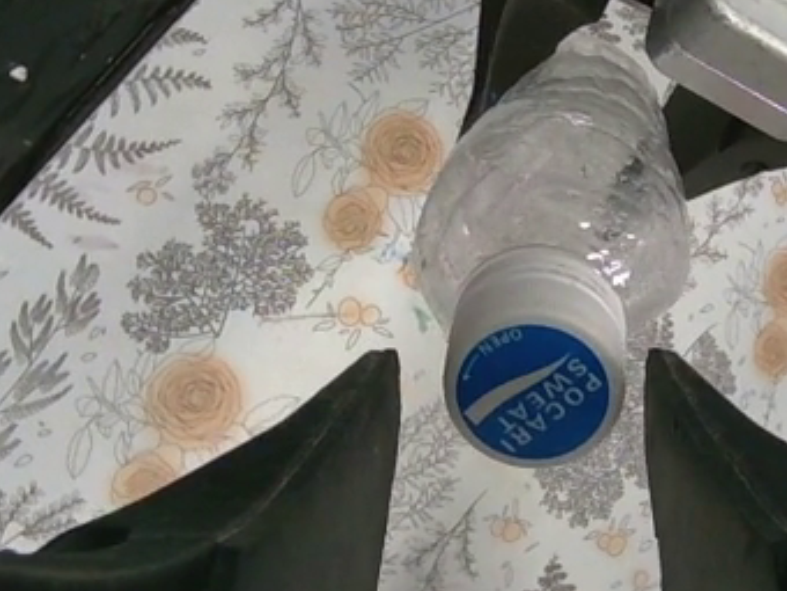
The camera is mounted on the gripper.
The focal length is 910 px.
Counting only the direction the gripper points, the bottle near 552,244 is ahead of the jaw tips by 0.03 metres.
